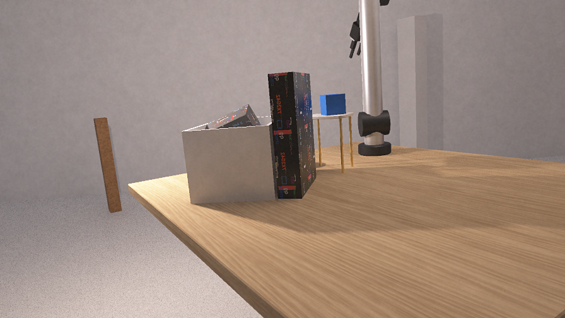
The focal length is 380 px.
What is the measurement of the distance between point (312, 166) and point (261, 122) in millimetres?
237

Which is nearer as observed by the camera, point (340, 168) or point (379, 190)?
point (379, 190)

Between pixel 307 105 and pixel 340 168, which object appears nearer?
pixel 307 105

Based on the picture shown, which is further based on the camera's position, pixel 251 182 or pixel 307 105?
pixel 307 105

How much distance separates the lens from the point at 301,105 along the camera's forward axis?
87.5 cm

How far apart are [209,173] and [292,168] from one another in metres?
0.19

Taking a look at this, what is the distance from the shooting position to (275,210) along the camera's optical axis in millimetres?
787

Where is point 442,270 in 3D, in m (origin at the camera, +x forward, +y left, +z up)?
(0.488, -0.206, -0.143)

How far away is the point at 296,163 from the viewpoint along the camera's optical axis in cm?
84.2

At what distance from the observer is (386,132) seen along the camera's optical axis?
1290mm

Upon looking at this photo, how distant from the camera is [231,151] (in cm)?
85.2

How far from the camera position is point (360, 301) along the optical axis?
434 millimetres

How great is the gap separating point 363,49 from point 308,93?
396 mm

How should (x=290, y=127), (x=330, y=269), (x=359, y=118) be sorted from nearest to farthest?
(x=330, y=269)
(x=290, y=127)
(x=359, y=118)

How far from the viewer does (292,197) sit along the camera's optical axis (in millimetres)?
860

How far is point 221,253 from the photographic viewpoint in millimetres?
593

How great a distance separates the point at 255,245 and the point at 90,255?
6.824 ft

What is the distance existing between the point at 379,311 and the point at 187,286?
159.3 centimetres

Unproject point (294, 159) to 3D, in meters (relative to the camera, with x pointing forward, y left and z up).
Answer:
(0.842, -0.027, -0.002)

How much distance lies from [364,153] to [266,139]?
1.817ft

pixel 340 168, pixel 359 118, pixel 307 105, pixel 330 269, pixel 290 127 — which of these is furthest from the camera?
pixel 359 118

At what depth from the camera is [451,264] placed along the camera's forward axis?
0.50 meters

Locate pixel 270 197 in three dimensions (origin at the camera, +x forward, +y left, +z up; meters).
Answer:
(0.863, 0.028, -0.088)
